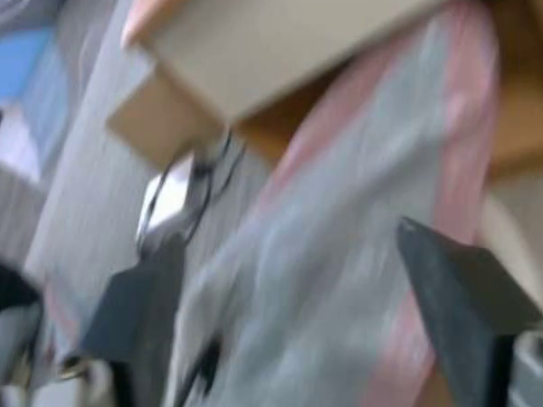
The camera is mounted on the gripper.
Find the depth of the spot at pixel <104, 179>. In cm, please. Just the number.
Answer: 183.2
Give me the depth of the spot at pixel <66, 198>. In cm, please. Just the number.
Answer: 217.5
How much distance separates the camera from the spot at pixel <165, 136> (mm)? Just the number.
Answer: 1276
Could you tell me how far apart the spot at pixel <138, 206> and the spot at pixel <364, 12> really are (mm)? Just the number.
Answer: 1165
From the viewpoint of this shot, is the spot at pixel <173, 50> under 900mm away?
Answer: yes
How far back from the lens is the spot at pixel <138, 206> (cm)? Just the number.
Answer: 147.1
